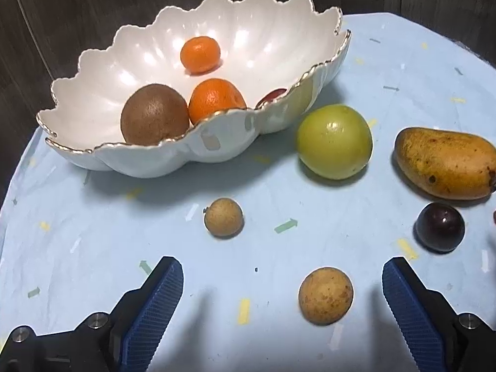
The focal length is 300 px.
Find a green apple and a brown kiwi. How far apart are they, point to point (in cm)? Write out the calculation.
Green apple: pixel (332, 138), depth ≈ 17.0 cm
Brown kiwi: pixel (153, 113), depth ≈ 17.7 cm
Difference across the image ≈ 11.3 cm
Depth difference = 17.7 - 17.0 = 0.7 cm
Straight-line distance = √(difference across the image² + depth difference²) = √(11.3² + 0.7²) = 11.3 cm
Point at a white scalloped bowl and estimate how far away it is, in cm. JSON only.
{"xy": [273, 43], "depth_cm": 30.8}
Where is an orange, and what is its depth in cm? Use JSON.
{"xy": [216, 94], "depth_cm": 19.7}
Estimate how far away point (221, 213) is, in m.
0.17
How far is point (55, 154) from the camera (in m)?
0.25
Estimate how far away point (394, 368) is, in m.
0.11
